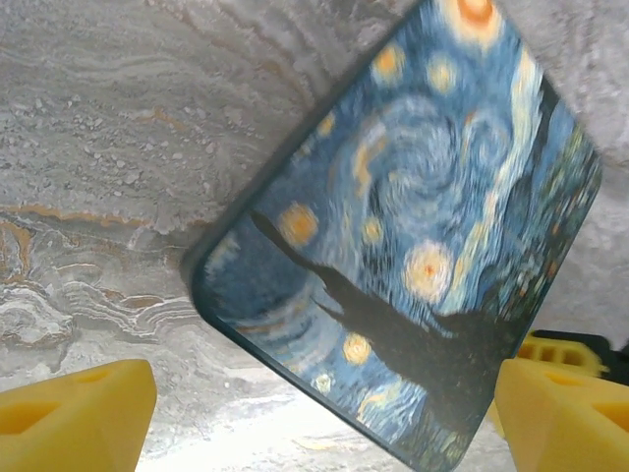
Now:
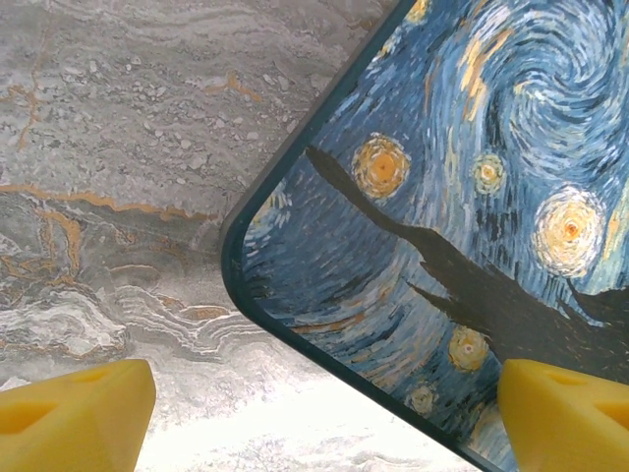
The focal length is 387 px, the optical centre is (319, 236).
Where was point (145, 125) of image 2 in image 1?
[86, 149]
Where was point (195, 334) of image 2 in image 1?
[134, 320]
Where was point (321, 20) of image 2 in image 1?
[230, 64]
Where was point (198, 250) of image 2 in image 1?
[134, 249]
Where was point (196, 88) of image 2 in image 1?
[127, 119]
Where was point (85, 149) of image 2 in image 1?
[33, 170]
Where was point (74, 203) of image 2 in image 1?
[24, 214]
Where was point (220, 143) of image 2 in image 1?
[150, 162]
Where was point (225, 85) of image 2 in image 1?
[152, 116]
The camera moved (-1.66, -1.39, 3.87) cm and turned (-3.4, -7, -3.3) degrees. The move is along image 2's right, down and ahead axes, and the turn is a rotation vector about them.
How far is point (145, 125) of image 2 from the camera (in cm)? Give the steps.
In image 1: (86, 149)
Lens distortion: small
Corrected for the turn = (86, 149) rotated by (3.4, 7, 3.3) degrees = (149, 119)
Disparity in y = 119 - 125 = -6 px, too small to triangulate
Estimated depth ≈ 13.5 cm
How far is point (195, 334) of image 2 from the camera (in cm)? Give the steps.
In image 1: (134, 320)
Lens distortion: small
Corrected for the turn = (134, 320) rotated by (3.4, 7, 3.3) degrees = (187, 284)
Disparity in y = 284 - 334 = -50 px
Pixels from centre = 284 - 236 = 48 px
Depth = (focal length · move down - pixels from centre · move ahead) / disparity = (387 · (-1.39) - 48 · 3.87) / (-50) = (-537.93 - 185.76) / (-50) = -723.69 / (-50) = 14.5 cm
